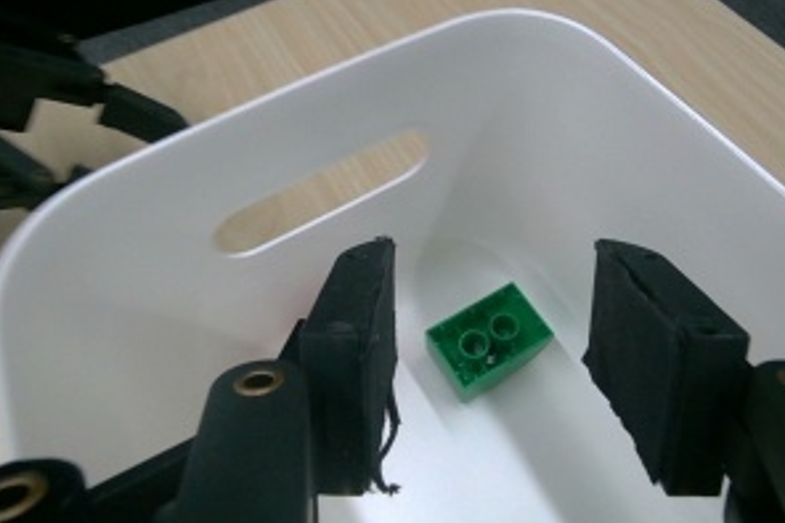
**Question:** Would the white plastic bin seen at 576,160 have to move leftward in the picture to reach its centre? Format: JSON
**Answer:** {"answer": "yes"}

**Question:** Would a person facing the camera need to reach to their left to get the white plastic bin seen at 576,160? Format: JSON
**Answer:** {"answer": "yes"}

